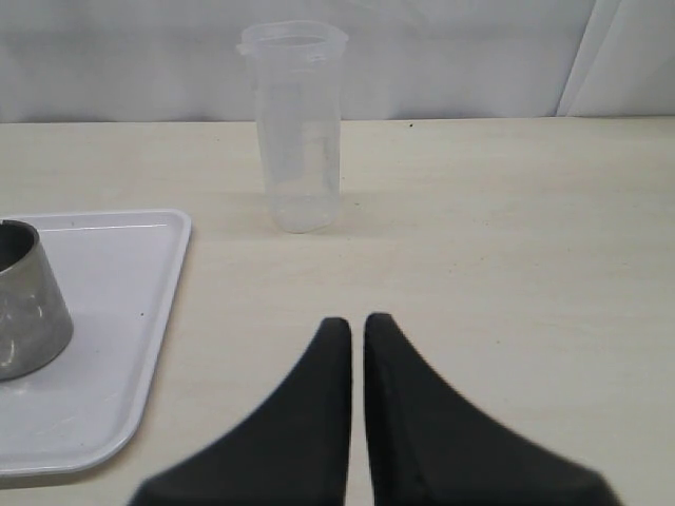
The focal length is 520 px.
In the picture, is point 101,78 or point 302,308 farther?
point 101,78

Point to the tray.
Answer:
[96, 369]

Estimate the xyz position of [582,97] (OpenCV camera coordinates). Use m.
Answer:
(0.331, -0.181, 0.706)

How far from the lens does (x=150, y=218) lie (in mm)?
511

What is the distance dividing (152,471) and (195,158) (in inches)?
15.97

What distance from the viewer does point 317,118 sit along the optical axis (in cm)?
43.1

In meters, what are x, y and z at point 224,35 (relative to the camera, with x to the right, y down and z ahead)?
(-0.141, -0.248, 0.658)

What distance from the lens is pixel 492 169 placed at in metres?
0.607

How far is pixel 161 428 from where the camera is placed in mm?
324

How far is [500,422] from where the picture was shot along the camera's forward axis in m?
0.326

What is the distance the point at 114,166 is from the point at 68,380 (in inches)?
12.70

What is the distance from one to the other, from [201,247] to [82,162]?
0.244 meters

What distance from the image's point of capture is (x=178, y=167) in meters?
0.612

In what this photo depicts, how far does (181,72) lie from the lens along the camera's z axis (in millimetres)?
687

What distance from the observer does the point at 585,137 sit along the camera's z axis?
2.219ft

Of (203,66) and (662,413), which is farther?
(203,66)

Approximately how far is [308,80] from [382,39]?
0.988 feet

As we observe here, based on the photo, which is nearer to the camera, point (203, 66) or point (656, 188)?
point (656, 188)
